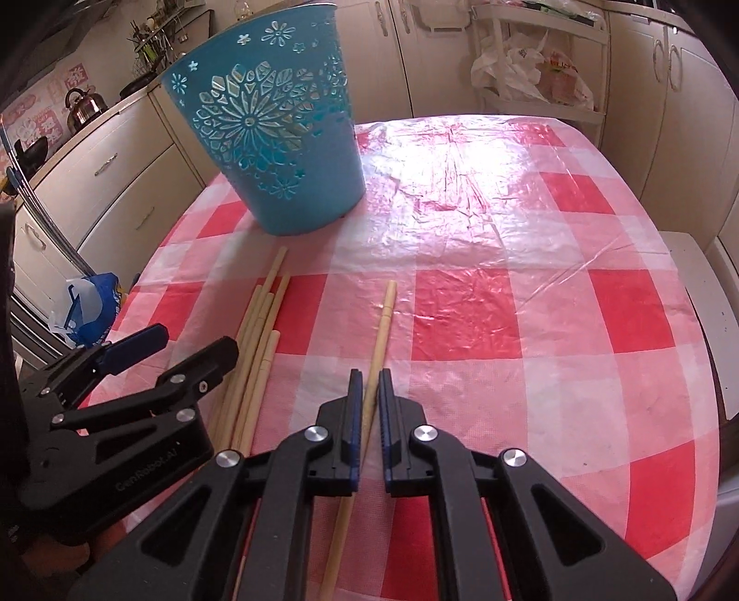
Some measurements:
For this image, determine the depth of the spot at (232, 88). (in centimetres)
10.4 centimetres
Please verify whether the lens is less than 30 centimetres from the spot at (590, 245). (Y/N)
Y
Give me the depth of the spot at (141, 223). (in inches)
35.8 inches
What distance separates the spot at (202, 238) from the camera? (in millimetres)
245 millimetres
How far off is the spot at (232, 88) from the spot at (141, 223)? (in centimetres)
126.4 centimetres
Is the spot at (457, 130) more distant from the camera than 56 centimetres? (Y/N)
N
